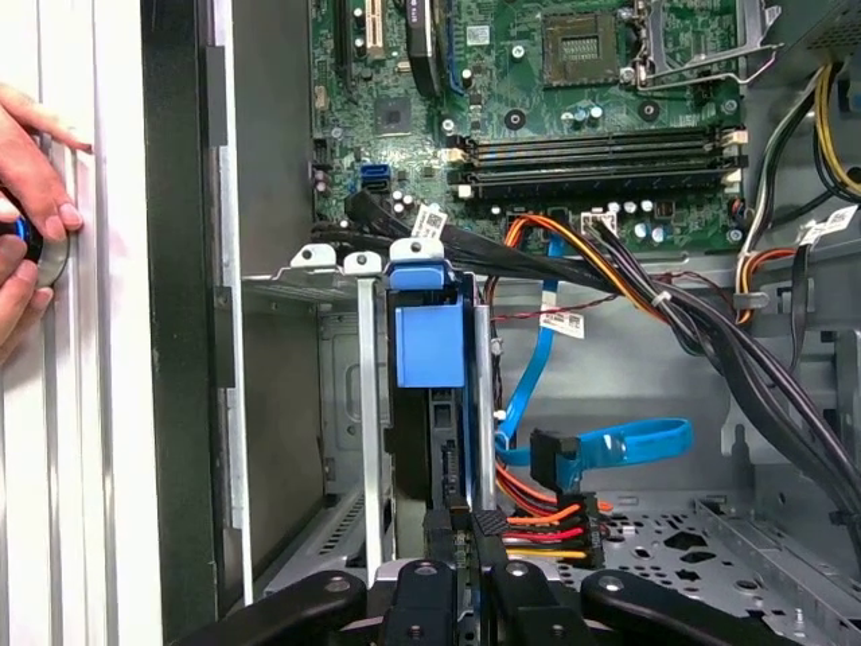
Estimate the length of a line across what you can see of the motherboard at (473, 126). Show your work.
Physical span ~ 24.0 cm
Edges: (314, 126), (741, 126)
Apparent span = 741 - 314 = 427 px
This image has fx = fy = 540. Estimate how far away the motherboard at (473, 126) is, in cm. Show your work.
Distance = focal length * physical span / apparent span = 540 * 24.0 / 427 = 30.4 cm
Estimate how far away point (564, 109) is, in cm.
30.6
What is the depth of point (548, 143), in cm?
30.1
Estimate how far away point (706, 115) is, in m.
0.298
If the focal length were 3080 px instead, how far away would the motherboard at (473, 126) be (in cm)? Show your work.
Distance = focal length * physical span / apparent span = 3080 * 24.0 / 427 = 173.1 cm
